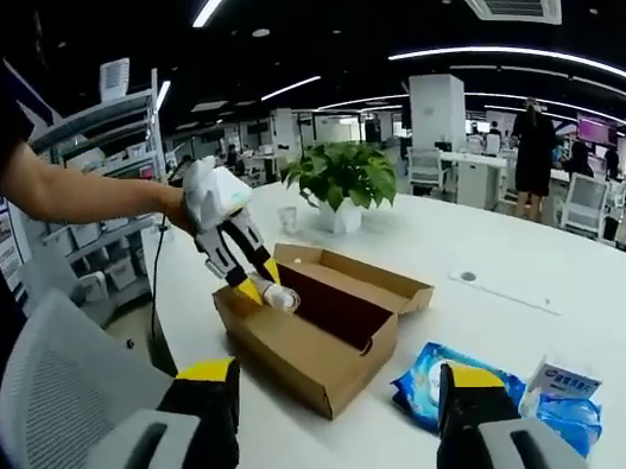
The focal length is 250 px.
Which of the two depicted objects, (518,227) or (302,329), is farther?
(518,227)

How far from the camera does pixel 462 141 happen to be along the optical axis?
186.74 inches

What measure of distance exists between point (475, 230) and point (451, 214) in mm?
193

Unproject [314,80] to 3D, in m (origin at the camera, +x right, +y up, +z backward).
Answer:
(-0.054, 3.461, -4.866)

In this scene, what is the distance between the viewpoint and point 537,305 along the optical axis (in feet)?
1.180

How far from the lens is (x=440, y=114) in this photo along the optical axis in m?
4.533

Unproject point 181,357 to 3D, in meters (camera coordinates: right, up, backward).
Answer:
(-0.262, -0.233, -0.397)

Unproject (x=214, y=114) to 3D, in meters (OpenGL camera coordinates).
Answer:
(-2.651, 3.155, -5.727)

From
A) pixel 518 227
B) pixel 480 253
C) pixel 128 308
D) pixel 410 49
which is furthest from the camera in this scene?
pixel 410 49

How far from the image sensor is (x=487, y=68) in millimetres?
3372

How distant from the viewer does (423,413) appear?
0.226 m

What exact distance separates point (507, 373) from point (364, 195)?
2.033 feet

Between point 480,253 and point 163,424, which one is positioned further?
point 480,253

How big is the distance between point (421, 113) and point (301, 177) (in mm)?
5370

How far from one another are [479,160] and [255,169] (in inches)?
188.04

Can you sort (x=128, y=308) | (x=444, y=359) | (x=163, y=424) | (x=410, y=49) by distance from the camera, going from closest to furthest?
(x=163, y=424) → (x=444, y=359) → (x=128, y=308) → (x=410, y=49)

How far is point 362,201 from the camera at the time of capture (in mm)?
757

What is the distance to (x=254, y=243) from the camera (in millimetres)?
349

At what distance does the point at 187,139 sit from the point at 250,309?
6.671 metres

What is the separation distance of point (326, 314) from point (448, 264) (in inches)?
14.27

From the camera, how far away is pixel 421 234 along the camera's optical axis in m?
0.775

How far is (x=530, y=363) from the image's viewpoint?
25.0 centimetres

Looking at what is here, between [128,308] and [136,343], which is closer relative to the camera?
[136,343]
